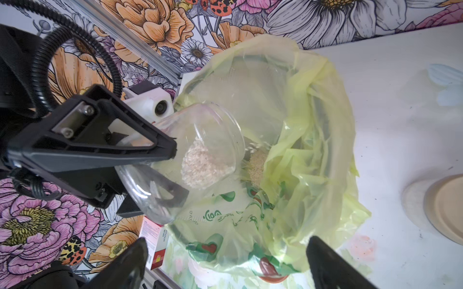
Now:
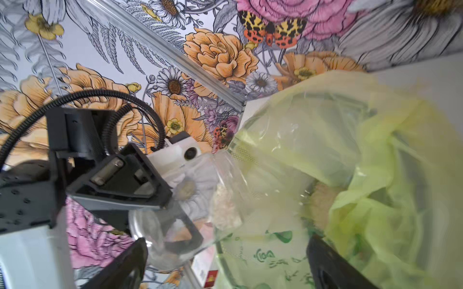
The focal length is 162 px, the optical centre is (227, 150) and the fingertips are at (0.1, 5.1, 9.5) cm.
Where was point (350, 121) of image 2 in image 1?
[280, 82]
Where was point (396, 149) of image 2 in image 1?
[312, 98]
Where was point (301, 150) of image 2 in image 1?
[240, 114]
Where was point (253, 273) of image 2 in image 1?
[204, 230]
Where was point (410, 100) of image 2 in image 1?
[320, 58]
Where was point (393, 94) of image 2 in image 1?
[309, 54]
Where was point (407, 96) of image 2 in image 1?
[318, 55]
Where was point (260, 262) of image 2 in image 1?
[209, 221]
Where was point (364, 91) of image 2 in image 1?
[290, 52]
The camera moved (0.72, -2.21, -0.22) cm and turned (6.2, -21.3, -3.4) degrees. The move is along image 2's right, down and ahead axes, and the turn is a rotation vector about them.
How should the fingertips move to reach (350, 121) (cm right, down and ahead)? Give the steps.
Match in image 1: (280, 82)
Lens distortion: small, but non-square pixels can throw off triangulation
Estimated depth ≈ 15.2 cm
Right of the camera = (x − centre x) × depth ÷ focal length = (350 − 227) × 15.2 ÷ 162 = 11.5 cm
Down from the camera = (y − centre y) × depth ÷ focal length = (121 − 150) × 15.2 ÷ 162 = -2.7 cm
Offset = (right, down, depth) − fingertips = (11.5, -2.7, 15.2) − (0.1, 5.1, 9.5) = (11.4, -7.8, 5.7) cm
Is that point where the fingertips would close? no
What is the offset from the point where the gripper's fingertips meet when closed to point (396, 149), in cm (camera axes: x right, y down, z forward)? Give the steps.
Match in image 1: (312, 98)
Lens distortion: small, but non-square pixels can throw off triangulation
Estimated depth ≈ 11.0 cm
Right of the camera = (x − centre x) × depth ÷ focal length = (396 − 227) × 11.0 ÷ 162 = 11.5 cm
Down from the camera = (y − centre y) × depth ÷ focal length = (149 − 150) × 11.0 ÷ 162 = -0.1 cm
Offset = (right, down, depth) − fingertips = (11.5, -0.1, 11.0) − (0.1, 5.1, 9.5) = (11.4, -5.2, 1.5) cm
Is that point where the fingertips would close? no
